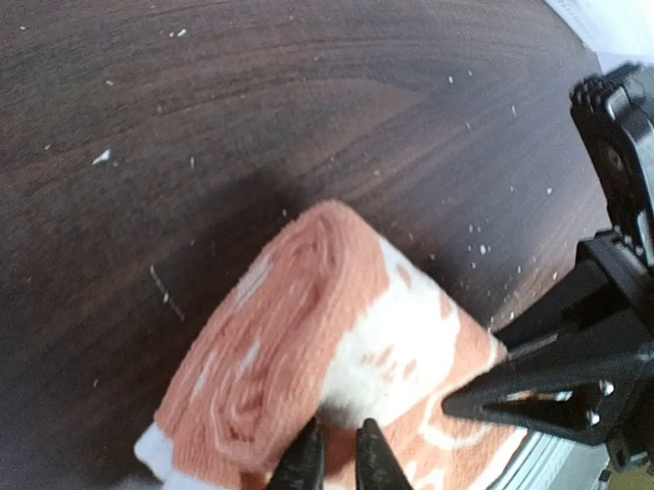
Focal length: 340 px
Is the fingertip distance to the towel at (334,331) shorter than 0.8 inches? no
